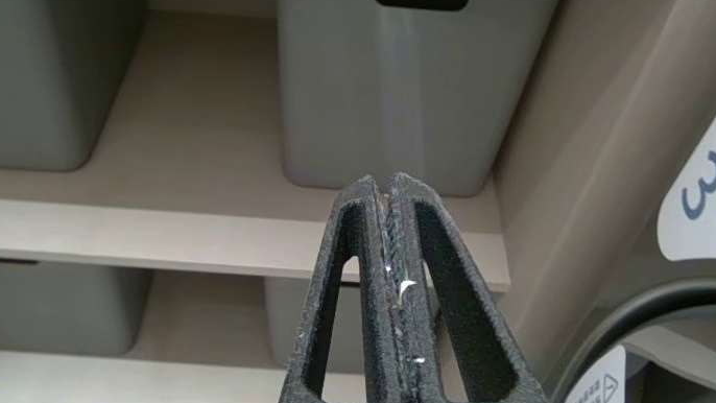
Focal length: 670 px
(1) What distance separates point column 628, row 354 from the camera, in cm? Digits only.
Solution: 44.2
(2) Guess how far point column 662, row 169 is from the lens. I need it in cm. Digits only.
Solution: 50.1
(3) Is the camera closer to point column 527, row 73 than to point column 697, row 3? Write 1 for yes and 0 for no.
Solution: 0
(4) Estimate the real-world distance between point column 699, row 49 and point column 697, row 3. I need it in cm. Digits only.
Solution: 3.2
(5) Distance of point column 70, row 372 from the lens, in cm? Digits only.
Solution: 101.8
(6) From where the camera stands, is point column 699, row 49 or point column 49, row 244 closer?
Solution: point column 699, row 49
